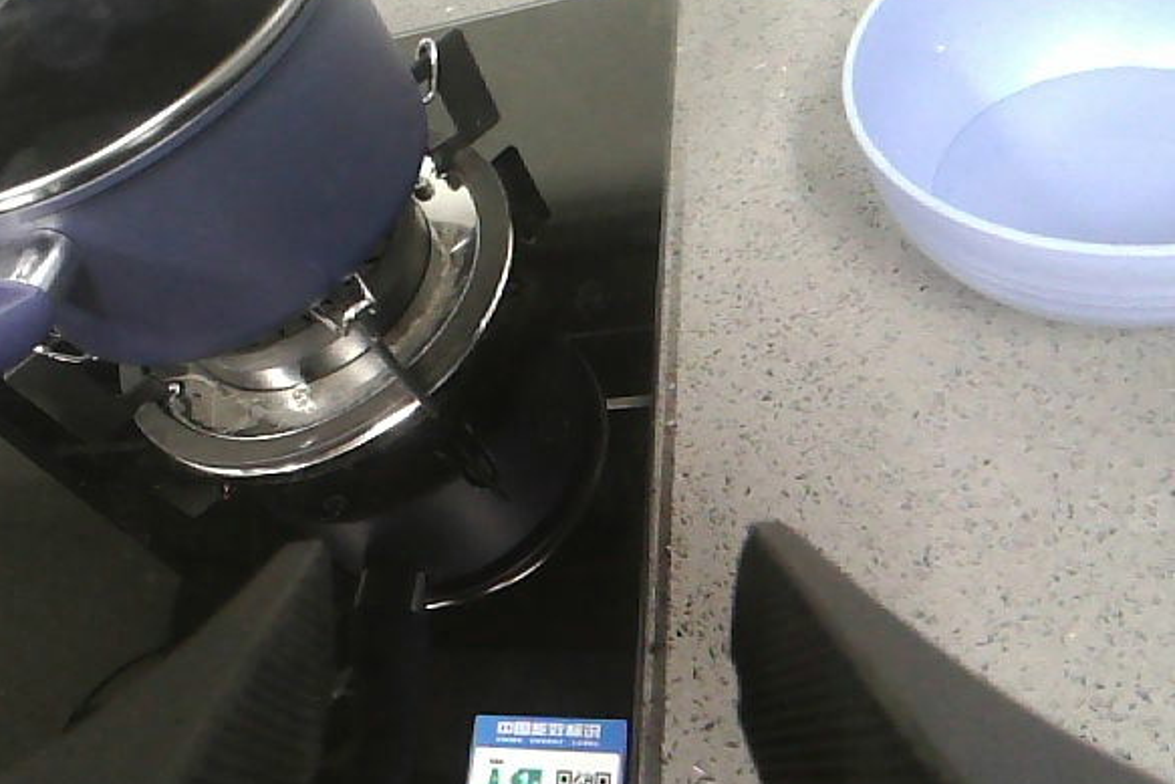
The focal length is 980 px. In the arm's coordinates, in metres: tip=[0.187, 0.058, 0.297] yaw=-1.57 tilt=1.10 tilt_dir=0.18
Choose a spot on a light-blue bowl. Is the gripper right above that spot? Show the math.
Light-blue bowl: at (1026, 97)
Spot straight below the gripper: below the image
Error right in the image ≈ 0.127 m
Error up in the image ≈ 0.226 m
Image right, in the arm's axes = (cos(yaw), sin(yaw)) = (cos(-1.57), sin(-1.57)) = (0.001, -1.000)
Image up, in the arm's axes = (-sin(yaw), cos(yaw)) = (1.000, 0.001)
Move = error right × image right + error up × image up = 0.127 × (0.001, -1.000) + 0.226 × (1.000, 0.001) = (0.226, -0.127) m
Goal = tip + move = (0.187, 0.058) + (0.226, -0.127) = (0.413, -0.069) m
Distance to move = √(0.226² + (-0.127)²) = 0.259 m
Lined up (within 0.02 m)? 0.259 ≥ 0.02, so no
